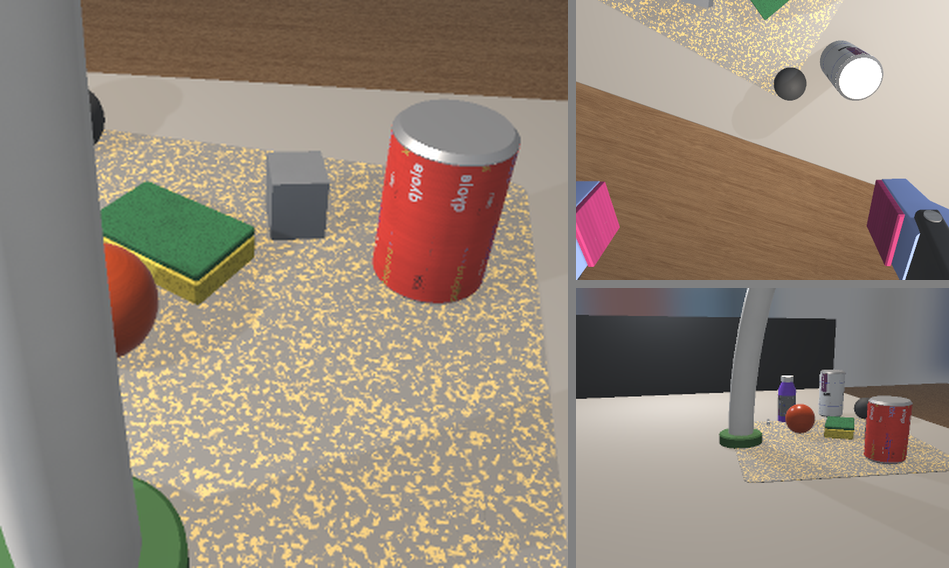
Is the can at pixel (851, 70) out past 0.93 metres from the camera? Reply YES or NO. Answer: NO
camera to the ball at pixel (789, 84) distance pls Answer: 0.447 metres
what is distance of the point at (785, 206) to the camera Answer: 1.545 metres
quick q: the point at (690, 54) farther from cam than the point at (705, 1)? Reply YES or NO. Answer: YES
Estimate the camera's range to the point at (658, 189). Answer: 1.476 metres
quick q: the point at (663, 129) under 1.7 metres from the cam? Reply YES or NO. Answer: YES
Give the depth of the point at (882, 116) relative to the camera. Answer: 0.538 metres
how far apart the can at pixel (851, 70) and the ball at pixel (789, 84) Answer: 0.108 metres
